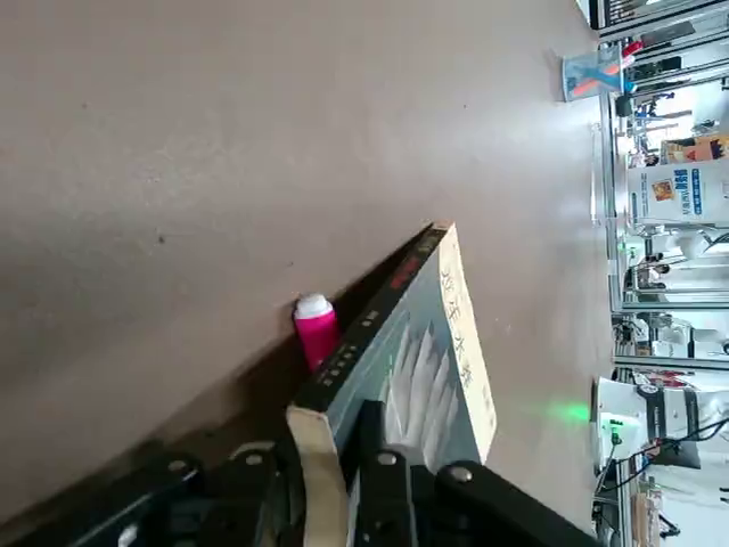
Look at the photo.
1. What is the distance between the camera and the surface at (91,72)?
around 11.6 centimetres
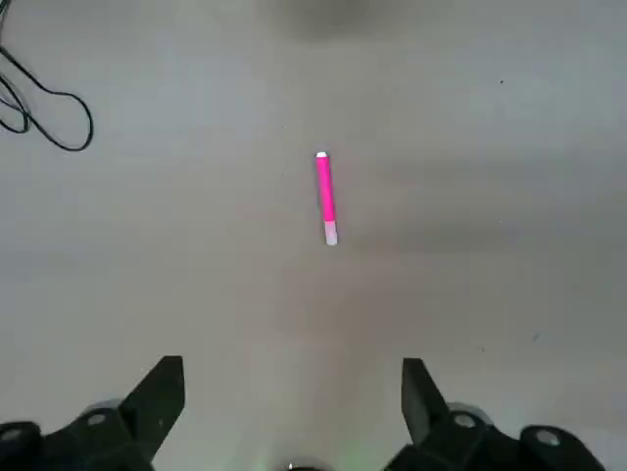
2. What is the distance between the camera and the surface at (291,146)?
around 52.9 centimetres
